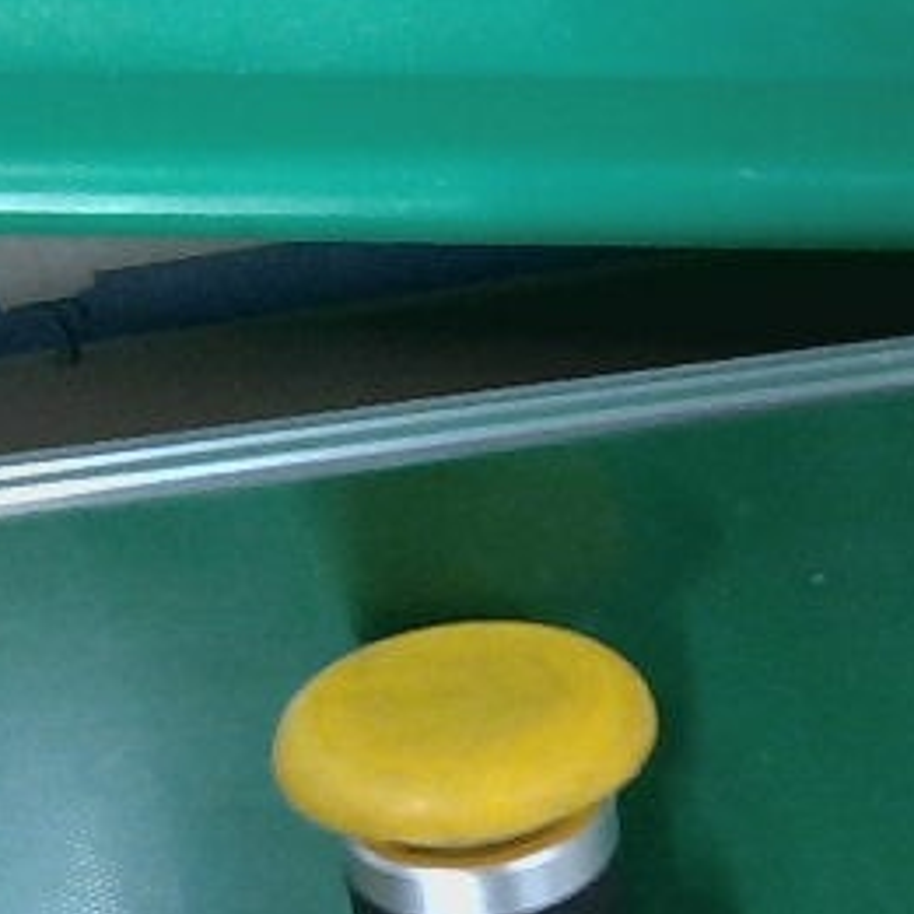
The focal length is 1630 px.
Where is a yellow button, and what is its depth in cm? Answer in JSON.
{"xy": [474, 733], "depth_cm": 17.0}
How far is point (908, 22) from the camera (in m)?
0.227
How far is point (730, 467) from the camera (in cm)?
17.7
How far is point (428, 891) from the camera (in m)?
0.170
